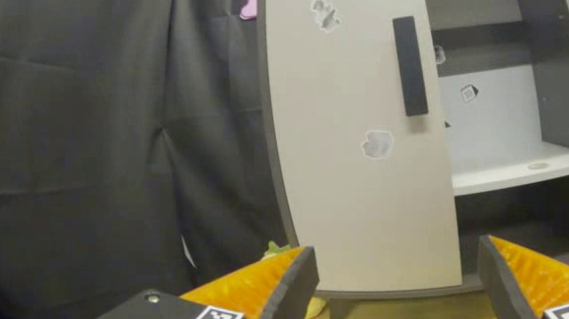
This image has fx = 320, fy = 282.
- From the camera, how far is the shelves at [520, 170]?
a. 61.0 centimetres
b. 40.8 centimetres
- b. 40.8 centimetres
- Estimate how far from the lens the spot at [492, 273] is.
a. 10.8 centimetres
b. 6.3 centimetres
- a. 10.8 centimetres
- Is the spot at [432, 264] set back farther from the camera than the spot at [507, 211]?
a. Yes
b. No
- b. No
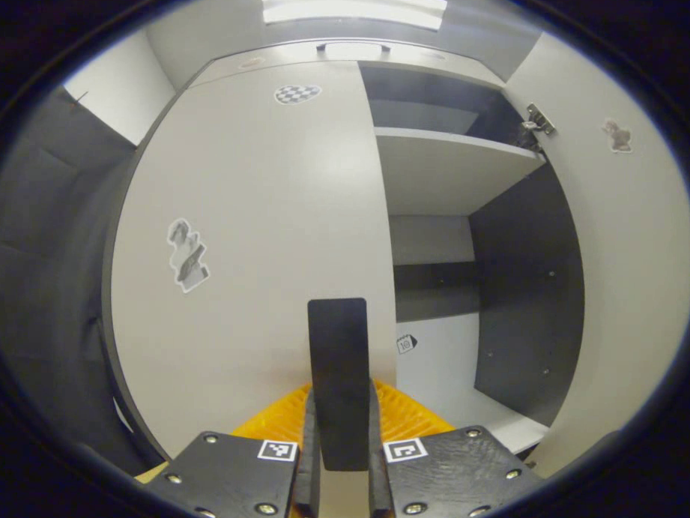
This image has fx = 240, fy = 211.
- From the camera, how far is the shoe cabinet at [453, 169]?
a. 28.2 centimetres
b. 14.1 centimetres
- a. 28.2 centimetres
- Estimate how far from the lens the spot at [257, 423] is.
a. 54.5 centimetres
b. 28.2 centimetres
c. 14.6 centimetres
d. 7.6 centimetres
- d. 7.6 centimetres
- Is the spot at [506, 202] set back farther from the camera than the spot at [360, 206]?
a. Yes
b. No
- a. Yes
